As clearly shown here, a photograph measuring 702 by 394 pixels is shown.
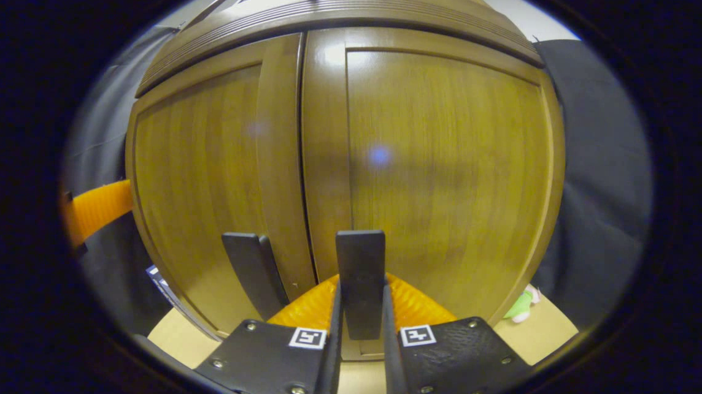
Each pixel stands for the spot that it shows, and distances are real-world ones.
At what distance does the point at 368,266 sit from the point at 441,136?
12.3 centimetres

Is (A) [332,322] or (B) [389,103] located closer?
(A) [332,322]

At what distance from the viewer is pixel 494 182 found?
0.146 m

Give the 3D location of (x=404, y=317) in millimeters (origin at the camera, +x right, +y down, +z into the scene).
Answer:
(27, 72, 83)

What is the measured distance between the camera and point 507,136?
0.436 feet

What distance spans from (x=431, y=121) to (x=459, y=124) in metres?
0.026

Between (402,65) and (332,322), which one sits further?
(402,65)

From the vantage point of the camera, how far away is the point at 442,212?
155 mm

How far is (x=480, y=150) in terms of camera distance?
13.8 centimetres

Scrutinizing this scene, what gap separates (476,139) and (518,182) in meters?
0.075

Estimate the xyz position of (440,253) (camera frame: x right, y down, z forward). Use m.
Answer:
(0.085, 0.063, 0.167)

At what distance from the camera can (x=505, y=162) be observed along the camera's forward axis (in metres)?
0.140

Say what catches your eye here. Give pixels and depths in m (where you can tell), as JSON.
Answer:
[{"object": "green toy", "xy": [521, 305]}, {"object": "flat black handle", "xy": [361, 289], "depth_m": 0.120}]

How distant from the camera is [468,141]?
0.137 metres

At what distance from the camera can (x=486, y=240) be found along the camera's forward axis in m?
0.164

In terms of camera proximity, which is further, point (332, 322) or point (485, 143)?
point (485, 143)

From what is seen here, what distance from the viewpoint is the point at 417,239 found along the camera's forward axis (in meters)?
0.162

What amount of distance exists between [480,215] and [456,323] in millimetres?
128
